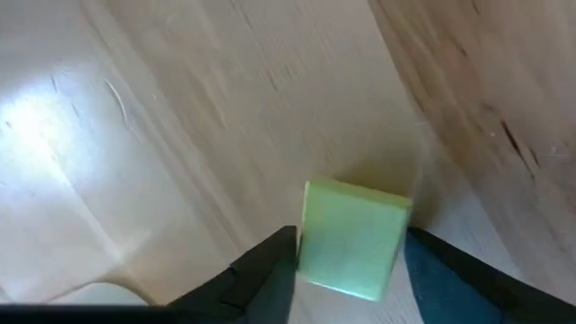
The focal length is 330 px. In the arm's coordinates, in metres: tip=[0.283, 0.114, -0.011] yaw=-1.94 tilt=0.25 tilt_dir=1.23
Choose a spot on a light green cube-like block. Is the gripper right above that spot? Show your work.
Light green cube-like block: at (356, 216)
Going straight down, the gripper lands at: (357, 243)
Gap right in the image ≈ 0.002 m
Gap up in the image ≈ 0.016 m
Image right, in the arm's axes = (cos(yaw), sin(yaw)) = (cos(-1.94), sin(-1.94)) = (-0.361, -0.933)
Image up, in the arm's axes = (-sin(yaw), cos(yaw)) = (0.933, -0.361)
Move = gap right · image right + gap up · image up = 0.002 · (-0.361, -0.933) + 0.016 · (0.933, -0.361) = (0.014, -0.008) m
Target = tip + move = (0.283, 0.114) + (0.014, -0.008) = (0.297, 0.106) m
Length of the move = √(0.014² + (-0.008)²) = 0.016 m
Lined up (within 0.02 m)? 0.016 < 0.02, so yes
